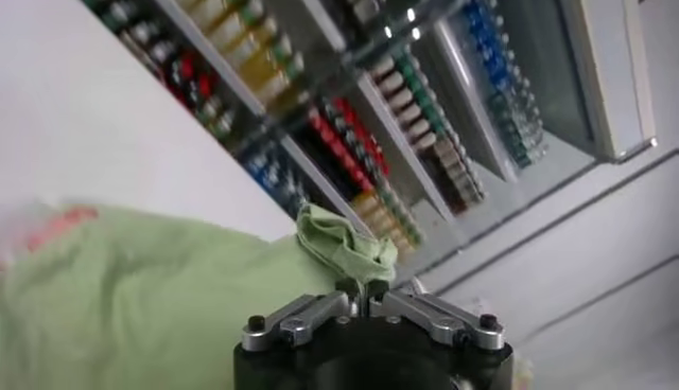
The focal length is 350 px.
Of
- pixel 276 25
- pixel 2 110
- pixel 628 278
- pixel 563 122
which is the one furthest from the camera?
pixel 628 278

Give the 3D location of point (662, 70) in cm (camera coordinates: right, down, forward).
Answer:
(200.5, -80.9, 216.0)

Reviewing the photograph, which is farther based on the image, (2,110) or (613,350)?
(613,350)

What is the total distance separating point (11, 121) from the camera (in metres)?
0.25

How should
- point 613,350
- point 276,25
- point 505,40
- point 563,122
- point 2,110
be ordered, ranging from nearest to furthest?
point 2,110 → point 276,25 → point 505,40 → point 563,122 → point 613,350

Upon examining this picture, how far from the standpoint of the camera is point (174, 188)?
0.38 meters

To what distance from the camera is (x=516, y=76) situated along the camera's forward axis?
56.91 inches

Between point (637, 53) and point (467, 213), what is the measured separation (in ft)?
2.88

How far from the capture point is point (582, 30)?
119.9 cm

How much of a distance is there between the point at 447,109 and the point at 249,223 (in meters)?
1.44

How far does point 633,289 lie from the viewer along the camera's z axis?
3.18 meters

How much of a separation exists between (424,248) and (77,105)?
1.59 meters

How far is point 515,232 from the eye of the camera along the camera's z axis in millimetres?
2699

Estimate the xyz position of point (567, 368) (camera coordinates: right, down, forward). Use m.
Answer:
(2.360, 1.738, 3.597)

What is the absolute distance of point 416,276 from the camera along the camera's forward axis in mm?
1659

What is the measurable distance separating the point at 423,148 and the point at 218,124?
833 mm

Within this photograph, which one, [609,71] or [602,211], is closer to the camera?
[609,71]

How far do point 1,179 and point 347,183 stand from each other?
1.29 metres

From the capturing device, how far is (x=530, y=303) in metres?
3.07

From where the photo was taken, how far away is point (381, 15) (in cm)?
119.0

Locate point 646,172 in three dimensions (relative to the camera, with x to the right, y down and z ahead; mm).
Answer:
(2315, -215, 2615)

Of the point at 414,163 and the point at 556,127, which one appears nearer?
the point at 414,163

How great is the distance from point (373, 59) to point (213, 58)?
1.686 ft
